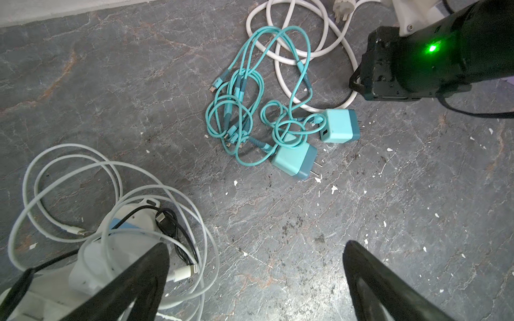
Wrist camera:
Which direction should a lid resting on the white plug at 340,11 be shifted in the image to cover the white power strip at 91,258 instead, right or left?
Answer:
left
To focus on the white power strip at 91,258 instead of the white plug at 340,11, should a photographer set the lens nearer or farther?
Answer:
nearer
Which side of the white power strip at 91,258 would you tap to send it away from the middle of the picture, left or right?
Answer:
right
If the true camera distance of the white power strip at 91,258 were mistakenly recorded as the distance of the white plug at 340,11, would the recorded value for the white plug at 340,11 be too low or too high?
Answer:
too low
